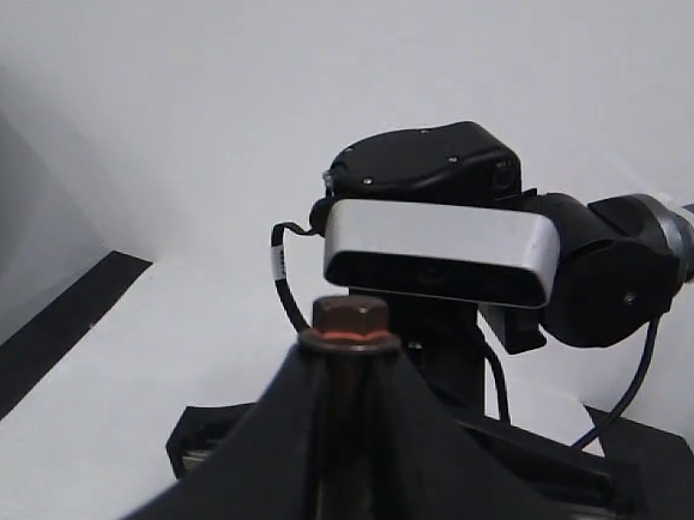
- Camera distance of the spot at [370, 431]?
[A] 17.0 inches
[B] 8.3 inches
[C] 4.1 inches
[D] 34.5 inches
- [C] 4.1 inches
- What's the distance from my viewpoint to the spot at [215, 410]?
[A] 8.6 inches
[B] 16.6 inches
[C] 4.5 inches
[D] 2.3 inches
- [A] 8.6 inches
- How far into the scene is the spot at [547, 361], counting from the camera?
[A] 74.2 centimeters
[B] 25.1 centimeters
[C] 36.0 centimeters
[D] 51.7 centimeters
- [A] 74.2 centimeters
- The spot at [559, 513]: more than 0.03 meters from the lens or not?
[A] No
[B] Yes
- [B] Yes
